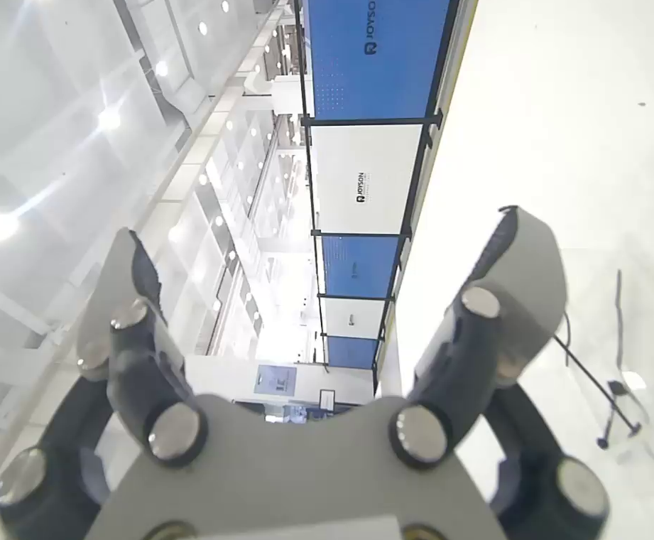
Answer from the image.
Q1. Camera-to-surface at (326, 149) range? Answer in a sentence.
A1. The surface at (326, 149) has a depth from the camera of 7.3 ft.

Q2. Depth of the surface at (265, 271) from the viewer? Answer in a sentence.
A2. Along the camera's viewing axis, the surface at (265, 271) is 20.0 ft out.

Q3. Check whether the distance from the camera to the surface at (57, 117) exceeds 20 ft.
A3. No

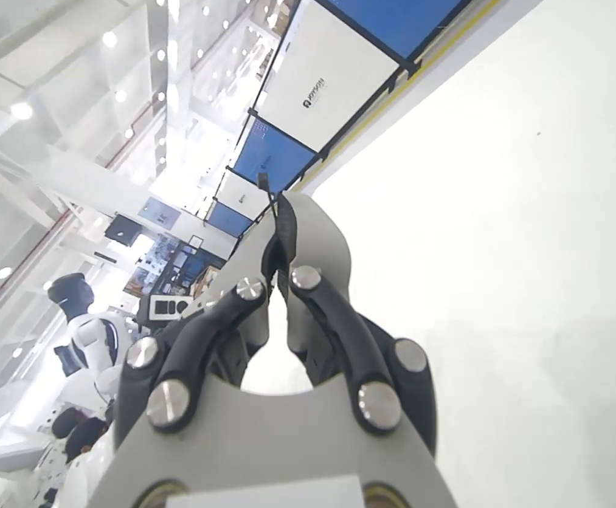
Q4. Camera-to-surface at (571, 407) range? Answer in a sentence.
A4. The surface at (571, 407) has a depth from the camera of 0.5 ft.

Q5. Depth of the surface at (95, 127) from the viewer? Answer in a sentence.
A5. Along the camera's viewing axis, the surface at (95, 127) is 12.6 ft out.

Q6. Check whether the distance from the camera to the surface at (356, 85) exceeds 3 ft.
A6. Yes

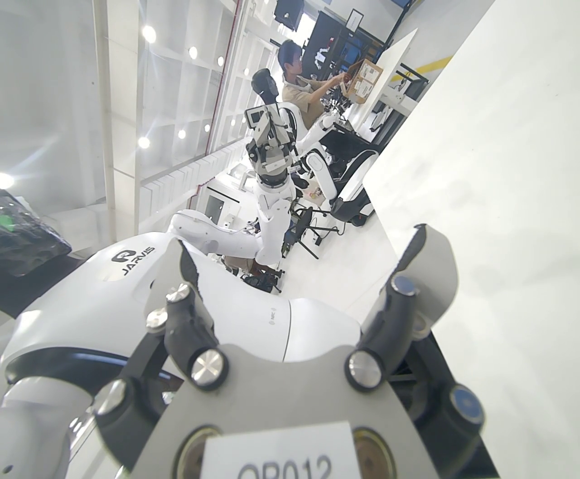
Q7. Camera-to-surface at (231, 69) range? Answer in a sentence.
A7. The surface at (231, 69) has a depth from the camera of 14.1 ft.

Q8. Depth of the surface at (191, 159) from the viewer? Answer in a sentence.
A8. Along the camera's viewing axis, the surface at (191, 159) is 15.0 ft out.

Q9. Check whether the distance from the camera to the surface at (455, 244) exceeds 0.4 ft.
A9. Yes

